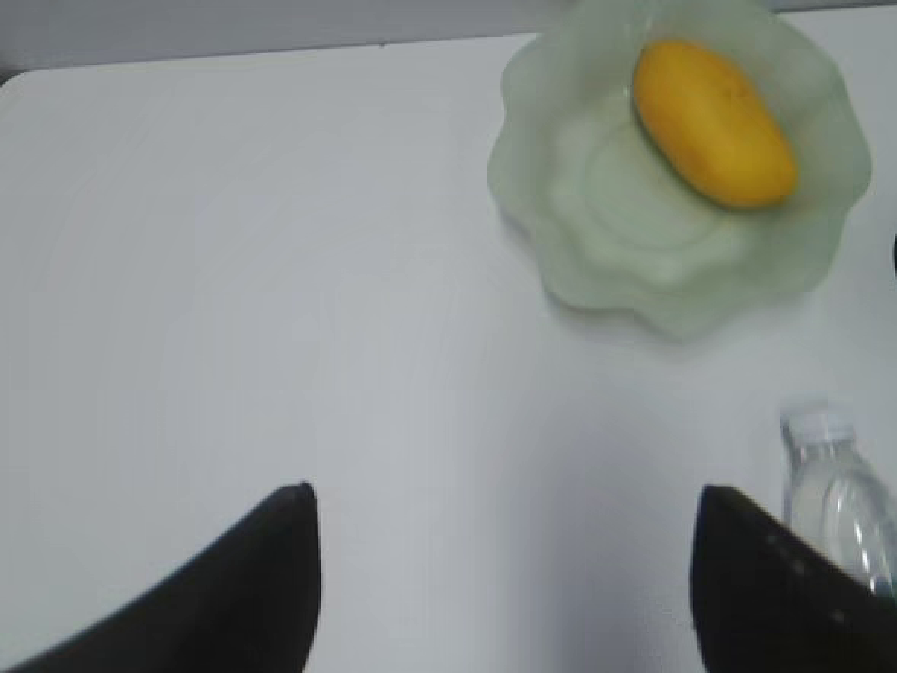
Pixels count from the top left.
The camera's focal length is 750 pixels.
vertical distance from gripper axis to the mango @ <705, 114> (gripper frame) in centimeters? Roughly is fine. Just the number. Positive means down.

-4

Sideways distance, fingertips to the mango @ <705, 114> in centimeters? Roughly is fine. Just the number. Positive means left.

-12

Are the gripper fingertips closer than 10 centimetres to the bottle @ <844, 510>? Write 1 for yes and 0 for no.

0

